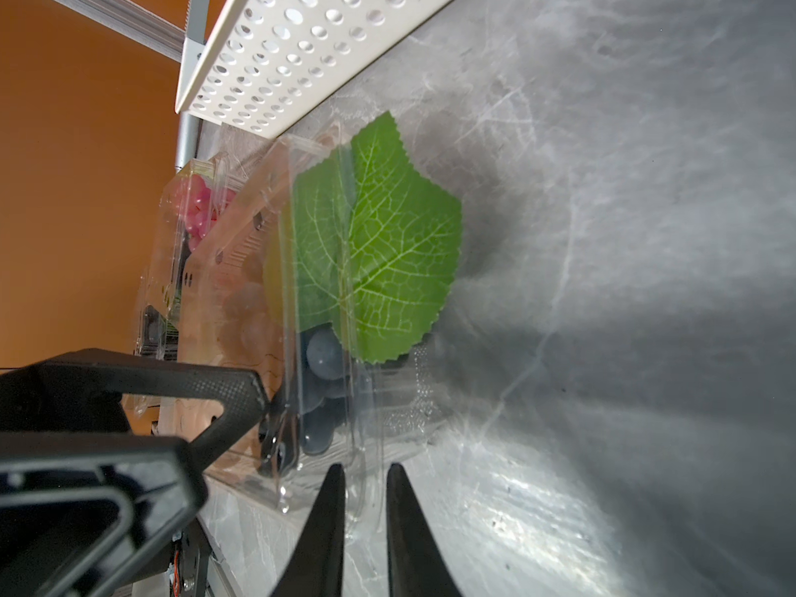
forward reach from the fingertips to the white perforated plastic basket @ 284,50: 179 mm
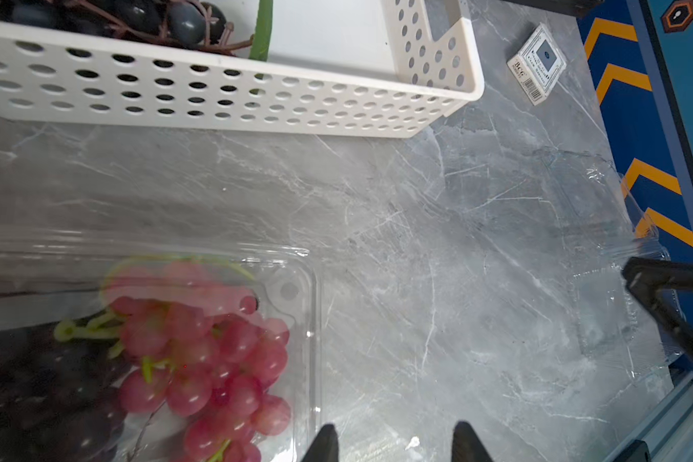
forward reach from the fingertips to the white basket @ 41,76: 104 mm
